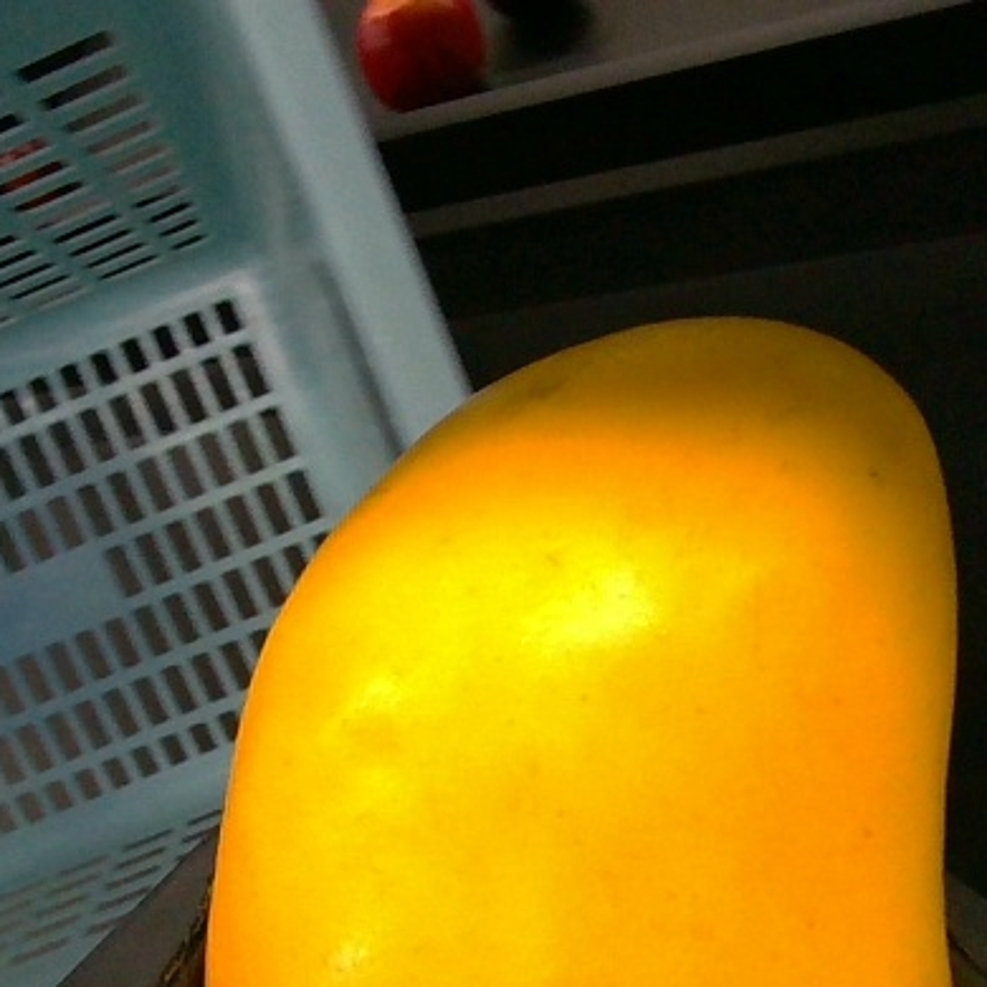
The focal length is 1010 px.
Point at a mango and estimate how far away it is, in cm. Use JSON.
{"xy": [578, 917], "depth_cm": 6.5}
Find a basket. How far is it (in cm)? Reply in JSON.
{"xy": [39, 327], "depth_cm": 38.8}
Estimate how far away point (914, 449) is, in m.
0.08
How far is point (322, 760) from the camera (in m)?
0.07
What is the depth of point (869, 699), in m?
0.07
